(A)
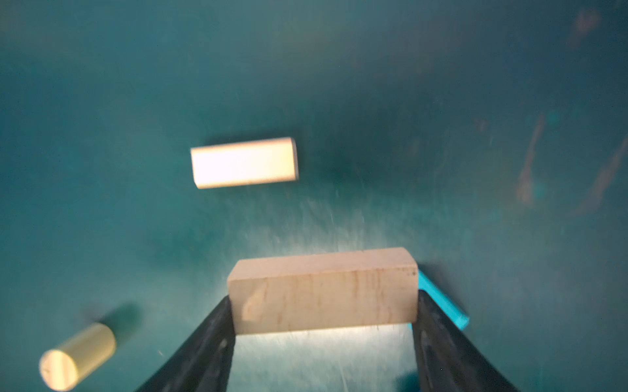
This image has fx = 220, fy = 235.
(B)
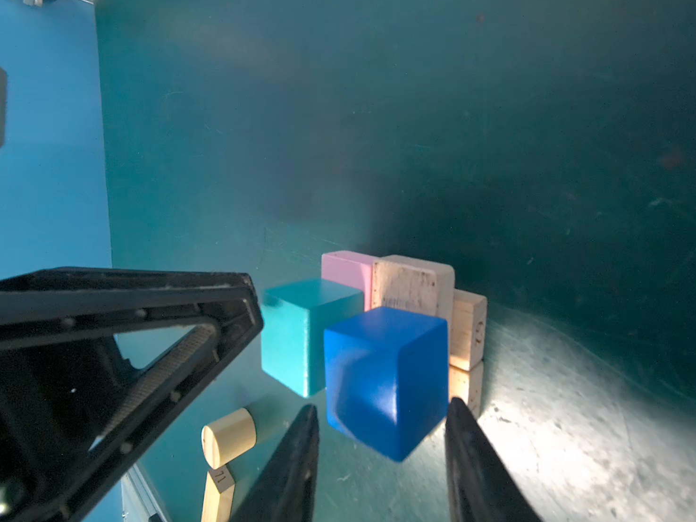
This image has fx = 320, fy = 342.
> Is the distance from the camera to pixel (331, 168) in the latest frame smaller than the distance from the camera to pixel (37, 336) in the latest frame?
no
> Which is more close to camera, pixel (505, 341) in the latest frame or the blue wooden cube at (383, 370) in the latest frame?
blue wooden cube at (383, 370) in the latest frame
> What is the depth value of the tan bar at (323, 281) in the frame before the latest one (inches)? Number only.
3.2
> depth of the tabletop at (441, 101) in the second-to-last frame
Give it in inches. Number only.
6.1
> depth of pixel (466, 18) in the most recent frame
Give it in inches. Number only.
4.5
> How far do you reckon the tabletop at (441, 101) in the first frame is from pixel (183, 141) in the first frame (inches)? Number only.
7.7
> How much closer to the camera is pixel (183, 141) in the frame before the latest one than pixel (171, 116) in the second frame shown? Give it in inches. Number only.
6.1
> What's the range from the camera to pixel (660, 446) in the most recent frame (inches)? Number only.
3.6
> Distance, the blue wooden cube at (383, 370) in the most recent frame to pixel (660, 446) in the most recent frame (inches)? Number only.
3.4
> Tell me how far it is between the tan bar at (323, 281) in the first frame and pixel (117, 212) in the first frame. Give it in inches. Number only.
7.9
